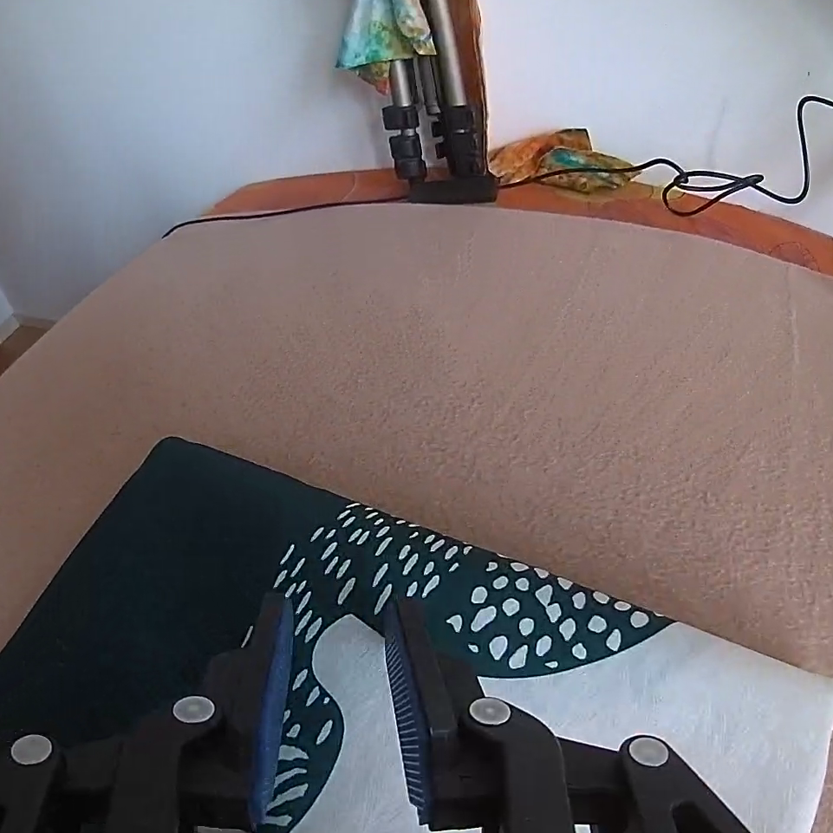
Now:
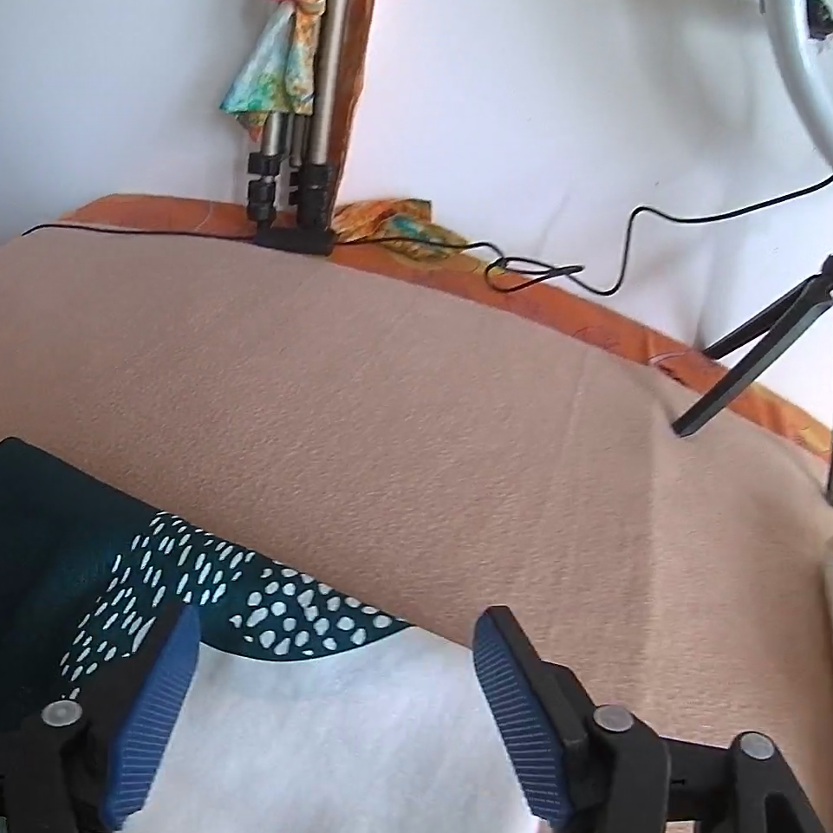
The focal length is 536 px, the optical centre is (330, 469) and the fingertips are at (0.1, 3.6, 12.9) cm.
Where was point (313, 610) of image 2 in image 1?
[555, 609]
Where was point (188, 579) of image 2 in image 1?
[388, 570]
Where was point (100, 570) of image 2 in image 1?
[272, 566]
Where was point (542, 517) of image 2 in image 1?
[788, 465]
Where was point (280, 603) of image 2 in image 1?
[512, 601]
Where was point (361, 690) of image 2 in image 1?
[620, 710]
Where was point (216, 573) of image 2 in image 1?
[426, 564]
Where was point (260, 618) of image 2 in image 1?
[487, 620]
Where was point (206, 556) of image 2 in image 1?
[412, 548]
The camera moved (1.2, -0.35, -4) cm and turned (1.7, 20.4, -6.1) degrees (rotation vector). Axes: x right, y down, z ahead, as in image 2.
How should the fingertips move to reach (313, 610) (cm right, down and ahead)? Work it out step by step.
In image 1: (555, 609)
Lens distortion: too large to triangulate
Depth ~ 18.1 cm
Right of the camera = (x - centre x) * depth / focal length = (313 - 330) * 18.1 / 536 = -0.6 cm
Down from the camera = (y - centre y) * depth / focal length = (610 - 469) * 18.1 / 536 = 4.8 cm
From the fingertips = (right, down, depth) - fingertips = (-0.6, 4.8, 18.1) - (0.1, 3.6, 12.9) = (-0.7, 1.2, 5.2) cm
If I closed now, would that point be between the fingertips? no
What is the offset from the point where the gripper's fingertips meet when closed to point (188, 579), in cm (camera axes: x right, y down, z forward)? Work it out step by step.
In image 1: (388, 570)
Lens distortion: too large to triangulate
Depth ~ 18.2 cm
Right of the camera ~ -5.0 cm
Down from the camera ~ 3.9 cm
From the fingertips = (right, down, depth) - fingertips = (-5.0, 3.9, 18.2) - (0.1, 3.6, 12.9) = (-5.1, 0.3, 5.3) cm
If I closed now, would that point be between the fingertips? no
